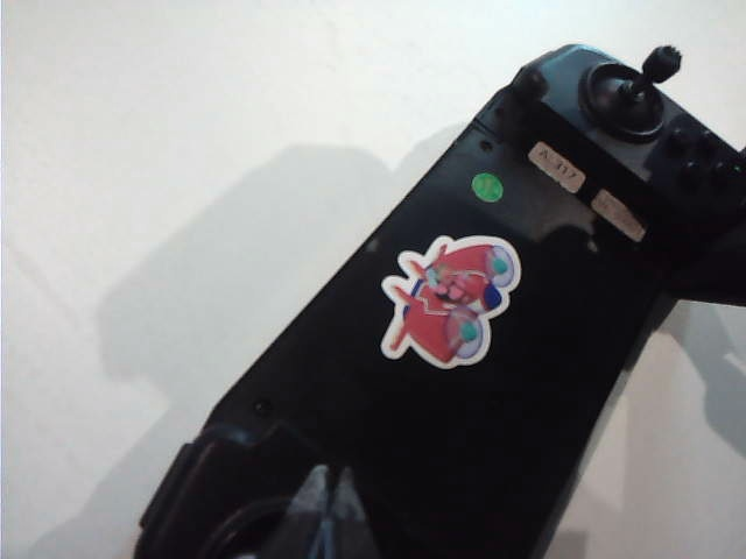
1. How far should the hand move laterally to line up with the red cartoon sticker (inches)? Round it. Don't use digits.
One inch right.
